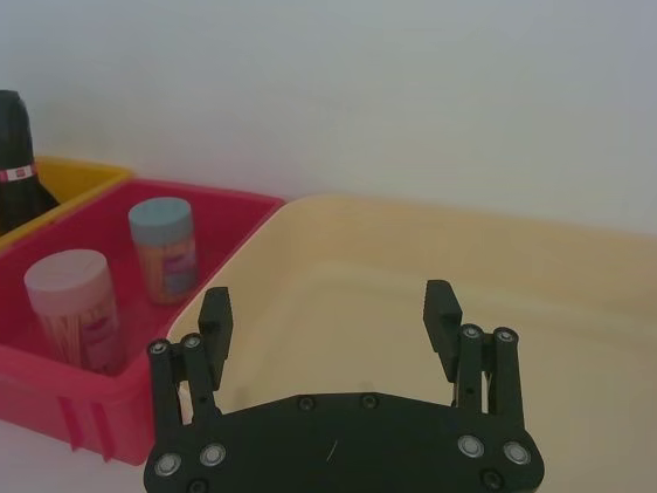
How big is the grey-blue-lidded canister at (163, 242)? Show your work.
Physical size ≈ 8.7 cm
Opposite edges: (157, 199), (172, 302)
Apparent size = sqrt((172 - 157)^2 + (302 - 199)^2) = 104 px
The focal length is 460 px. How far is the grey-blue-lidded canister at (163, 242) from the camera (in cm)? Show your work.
Distance = focal length * physical size / apparent size = 460 * 8.7 / 104 = 38.5 cm
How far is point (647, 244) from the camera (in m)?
0.34
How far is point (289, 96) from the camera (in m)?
0.40
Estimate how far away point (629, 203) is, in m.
0.34
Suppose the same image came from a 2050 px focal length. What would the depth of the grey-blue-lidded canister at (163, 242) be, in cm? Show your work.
Distance = focal length * physical size / apparent size = 2050 * 8.7 / 104 = 171.5 cm
